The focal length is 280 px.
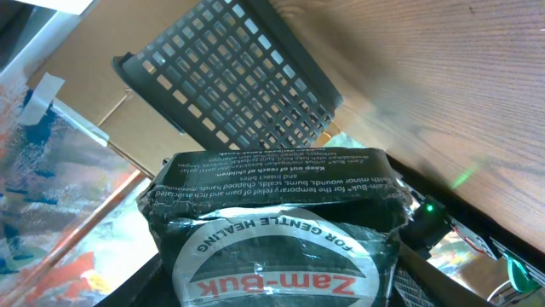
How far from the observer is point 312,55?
0.53 m

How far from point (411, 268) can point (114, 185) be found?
1.10m

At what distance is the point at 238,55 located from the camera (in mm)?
500

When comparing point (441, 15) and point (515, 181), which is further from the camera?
point (515, 181)

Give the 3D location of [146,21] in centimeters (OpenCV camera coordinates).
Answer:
(-36.9, -38.8, 81.5)

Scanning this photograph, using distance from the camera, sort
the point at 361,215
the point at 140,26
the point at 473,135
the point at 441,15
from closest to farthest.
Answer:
1. the point at 361,215
2. the point at 441,15
3. the point at 473,135
4. the point at 140,26

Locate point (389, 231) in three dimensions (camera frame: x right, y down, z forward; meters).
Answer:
(0.031, 0.021, 0.072)

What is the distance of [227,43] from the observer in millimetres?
487

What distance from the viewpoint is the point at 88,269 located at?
3.533 feet

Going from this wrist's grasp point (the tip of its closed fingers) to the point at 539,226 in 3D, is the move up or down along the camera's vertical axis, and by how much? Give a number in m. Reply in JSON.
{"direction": "down", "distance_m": 0.044}

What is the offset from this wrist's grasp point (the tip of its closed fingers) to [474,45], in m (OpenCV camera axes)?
(0.133, -0.104, 0.083)

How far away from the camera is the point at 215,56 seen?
49.0cm

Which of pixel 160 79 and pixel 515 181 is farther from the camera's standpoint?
pixel 160 79

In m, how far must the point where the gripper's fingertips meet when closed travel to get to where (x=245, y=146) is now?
0.47

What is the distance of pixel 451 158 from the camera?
13.67 inches

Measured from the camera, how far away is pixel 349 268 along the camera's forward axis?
0.08 meters

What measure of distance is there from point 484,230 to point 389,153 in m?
0.24

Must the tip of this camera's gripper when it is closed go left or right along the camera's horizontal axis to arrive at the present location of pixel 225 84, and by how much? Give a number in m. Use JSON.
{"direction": "left", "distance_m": 0.082}

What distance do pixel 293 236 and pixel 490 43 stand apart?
181 millimetres

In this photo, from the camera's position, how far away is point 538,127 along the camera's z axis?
0.18 m

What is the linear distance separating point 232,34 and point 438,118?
14.01 inches

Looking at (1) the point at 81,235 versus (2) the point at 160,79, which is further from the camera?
(1) the point at 81,235

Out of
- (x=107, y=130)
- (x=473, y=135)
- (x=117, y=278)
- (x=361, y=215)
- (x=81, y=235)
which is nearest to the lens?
(x=361, y=215)

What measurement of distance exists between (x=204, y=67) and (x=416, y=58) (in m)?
0.36

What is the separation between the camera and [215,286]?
79mm

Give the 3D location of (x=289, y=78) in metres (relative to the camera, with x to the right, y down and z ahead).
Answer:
(0.037, -0.145, 0.540)

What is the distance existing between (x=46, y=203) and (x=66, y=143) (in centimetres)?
23.6
